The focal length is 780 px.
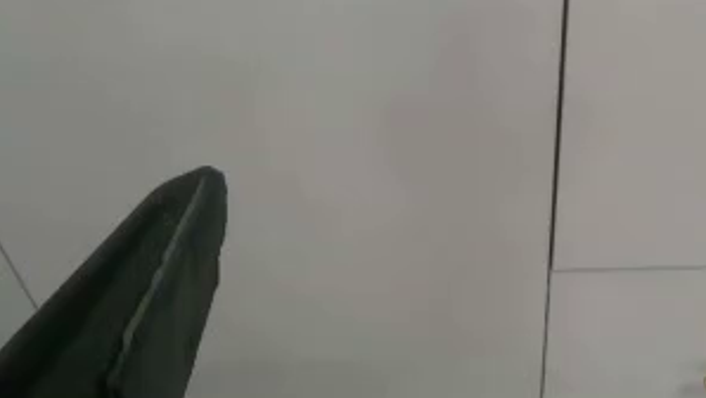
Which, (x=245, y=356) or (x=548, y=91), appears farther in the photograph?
(x=245, y=356)

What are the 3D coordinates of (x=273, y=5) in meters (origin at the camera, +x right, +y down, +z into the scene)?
(-0.045, -0.115, 0.478)

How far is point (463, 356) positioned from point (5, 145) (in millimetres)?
411

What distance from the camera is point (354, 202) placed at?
1.927ft

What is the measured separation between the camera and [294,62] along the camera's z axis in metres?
0.51

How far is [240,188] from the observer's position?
58.5 centimetres

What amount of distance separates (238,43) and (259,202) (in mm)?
139

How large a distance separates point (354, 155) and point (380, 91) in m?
0.06

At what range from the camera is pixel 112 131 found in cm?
56.5

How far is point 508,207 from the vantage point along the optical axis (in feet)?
1.88

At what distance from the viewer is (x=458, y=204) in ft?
1.89

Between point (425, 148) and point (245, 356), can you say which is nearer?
point (425, 148)

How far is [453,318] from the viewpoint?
676 mm

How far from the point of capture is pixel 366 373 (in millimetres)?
753

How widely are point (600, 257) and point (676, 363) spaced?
17.6 cm

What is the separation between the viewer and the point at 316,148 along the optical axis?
55.4cm

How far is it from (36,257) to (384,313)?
0.945 ft

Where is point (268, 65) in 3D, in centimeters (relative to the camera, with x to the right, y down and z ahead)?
(-5.2, -8.6, 51.2)

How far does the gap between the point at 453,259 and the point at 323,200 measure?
11.7cm

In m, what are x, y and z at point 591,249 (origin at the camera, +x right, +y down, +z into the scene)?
(0.188, 0.040, 0.594)
